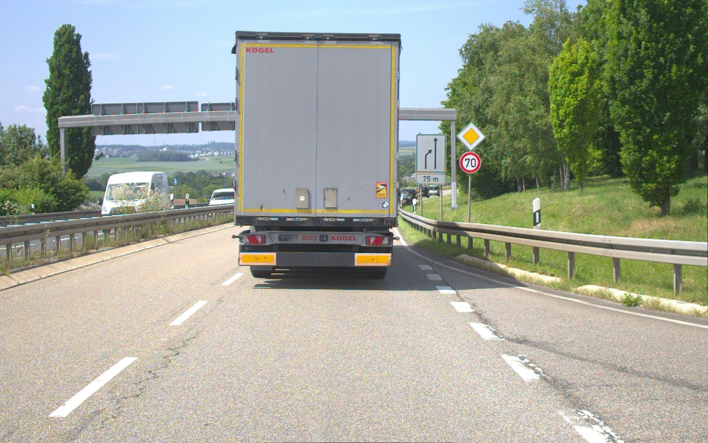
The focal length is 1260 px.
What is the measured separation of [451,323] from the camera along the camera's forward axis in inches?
598

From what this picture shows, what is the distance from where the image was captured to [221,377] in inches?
416

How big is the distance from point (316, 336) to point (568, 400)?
4452 millimetres

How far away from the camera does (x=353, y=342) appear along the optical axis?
43.1 feet

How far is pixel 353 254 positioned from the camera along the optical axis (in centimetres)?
2017

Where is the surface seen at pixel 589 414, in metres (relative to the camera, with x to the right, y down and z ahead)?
(1.71, 1.41, 9.06)

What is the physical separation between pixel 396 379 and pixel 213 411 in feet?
7.03

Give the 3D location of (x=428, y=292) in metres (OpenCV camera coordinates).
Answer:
(1.20, 1.17, 19.68)

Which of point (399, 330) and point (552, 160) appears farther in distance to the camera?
point (552, 160)

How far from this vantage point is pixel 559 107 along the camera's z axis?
64258mm

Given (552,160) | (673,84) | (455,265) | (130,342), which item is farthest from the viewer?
(552,160)

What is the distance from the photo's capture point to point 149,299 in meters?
17.9

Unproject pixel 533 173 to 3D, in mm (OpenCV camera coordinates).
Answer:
(11149, -2675, 77643)

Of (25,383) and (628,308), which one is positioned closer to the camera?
(25,383)

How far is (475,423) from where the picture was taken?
8.61 metres

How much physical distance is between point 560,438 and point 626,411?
49.5 inches

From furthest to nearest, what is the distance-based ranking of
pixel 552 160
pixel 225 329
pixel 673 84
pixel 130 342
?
pixel 552 160, pixel 673 84, pixel 225 329, pixel 130 342

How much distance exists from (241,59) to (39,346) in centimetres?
758

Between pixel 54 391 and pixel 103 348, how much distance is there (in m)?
2.67

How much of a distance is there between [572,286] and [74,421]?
486 inches

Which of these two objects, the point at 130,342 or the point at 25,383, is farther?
the point at 130,342

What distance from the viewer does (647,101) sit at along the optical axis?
32.3 m

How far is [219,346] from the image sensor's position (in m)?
12.8
